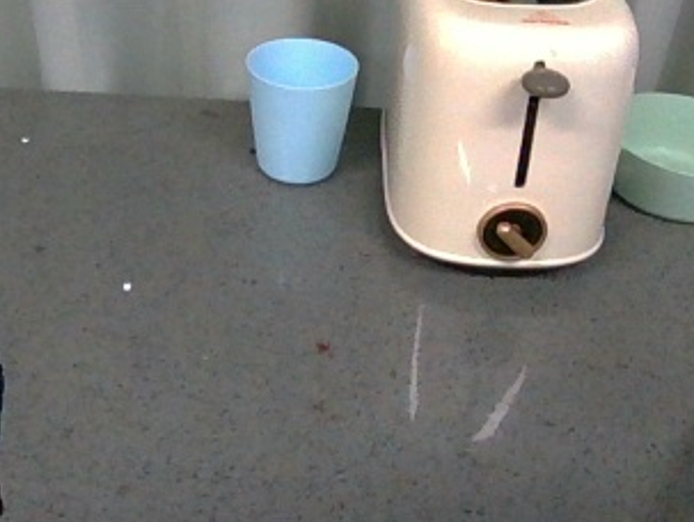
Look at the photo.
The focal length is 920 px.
The distance between the lens and point column 347, row 74 is 25.4 in.
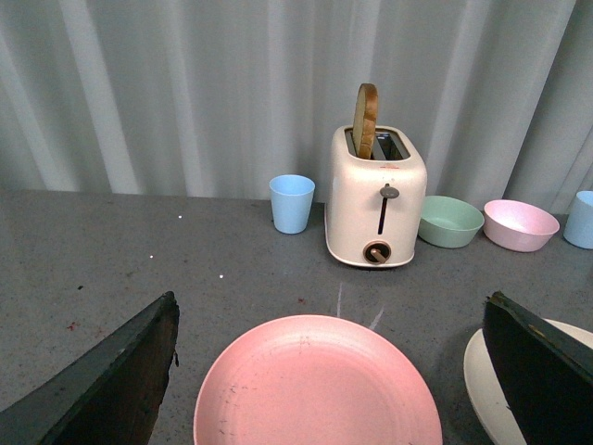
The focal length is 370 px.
The distance between the lens and point column 64, row 419 is 2.3 in.
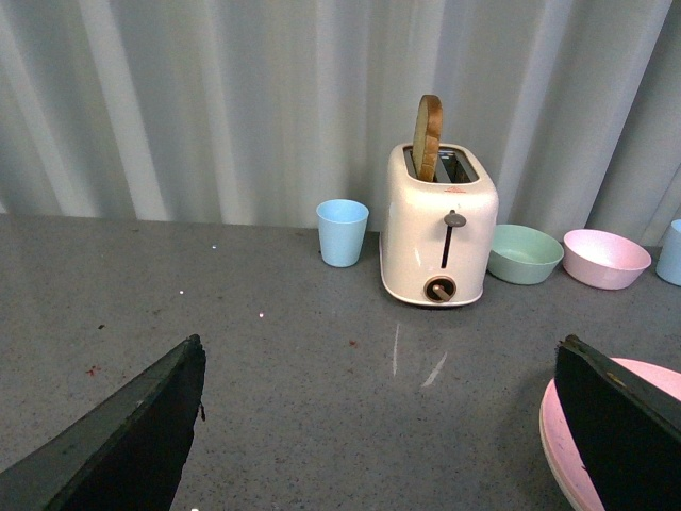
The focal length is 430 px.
The distance between the lens and point column 401, row 165 is 22.5 in.
